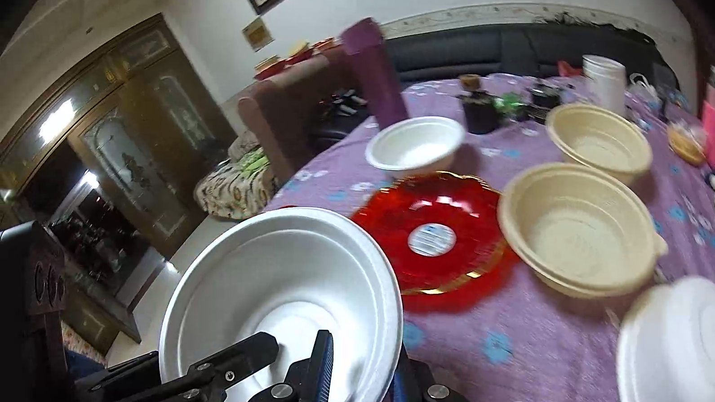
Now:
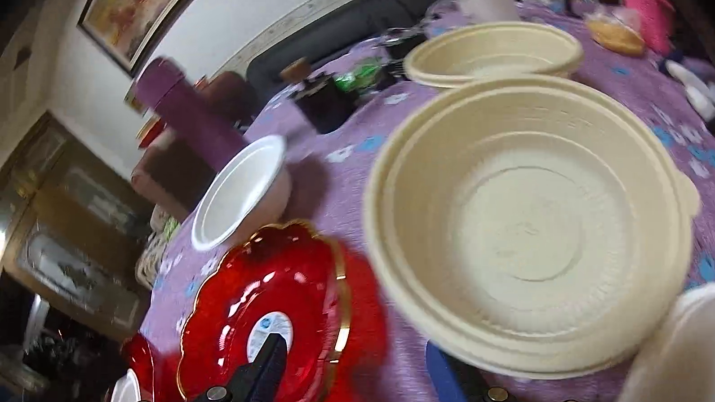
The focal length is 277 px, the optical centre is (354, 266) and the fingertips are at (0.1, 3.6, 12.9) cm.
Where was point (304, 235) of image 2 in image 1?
[478, 185]
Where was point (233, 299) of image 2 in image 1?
[403, 207]
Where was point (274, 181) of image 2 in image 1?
[453, 149]
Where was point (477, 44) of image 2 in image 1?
[592, 120]
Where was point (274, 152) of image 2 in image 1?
[453, 131]
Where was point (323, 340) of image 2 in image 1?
[478, 246]
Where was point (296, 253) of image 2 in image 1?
[465, 195]
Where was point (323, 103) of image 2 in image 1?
[479, 112]
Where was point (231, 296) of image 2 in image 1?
[404, 204]
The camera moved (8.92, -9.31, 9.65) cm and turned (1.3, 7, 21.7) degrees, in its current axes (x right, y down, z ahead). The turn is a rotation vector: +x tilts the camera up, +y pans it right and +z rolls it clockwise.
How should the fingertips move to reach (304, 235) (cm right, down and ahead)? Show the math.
Match in image 1: (478, 185)
Lens distortion: too large to triangulate
Depth ≈ 17.5 cm
Right of the camera = (x - centre x) × depth / focal length = (304 - 354) × 17.5 / 277 = -3.2 cm
Down from the camera = (y - centre y) × depth / focal length = (235 - 266) × 17.5 / 277 = -2.0 cm
From the fingertips = (right, down, depth) - fingertips = (-3.2, -2.0, 17.5) - (0.1, 3.6, 12.9) = (-3.3, -5.6, 4.6) cm
Between the fingers? no
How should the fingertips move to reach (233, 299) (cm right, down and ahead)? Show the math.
Match in image 1: (403, 207)
Lens distortion: too large to triangulate
Depth ≈ 20.9 cm
Right of the camera ≈ -9.9 cm
Down from the camera ≈ 2.7 cm
From the fingertips = (right, down, depth) - fingertips = (-9.9, 2.7, 20.9) - (0.1, 3.6, 12.9) = (-10.0, -0.9, 8.0) cm
Between the fingers? no
